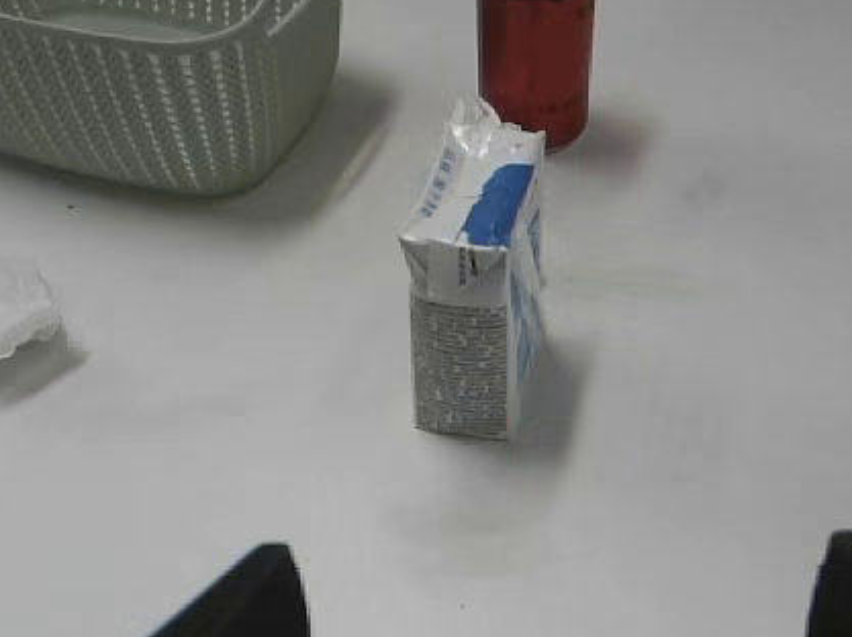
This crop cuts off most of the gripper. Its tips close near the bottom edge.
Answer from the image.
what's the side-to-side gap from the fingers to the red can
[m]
Left by 0.007 m
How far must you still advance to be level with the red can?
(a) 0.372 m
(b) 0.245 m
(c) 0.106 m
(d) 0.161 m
(a)
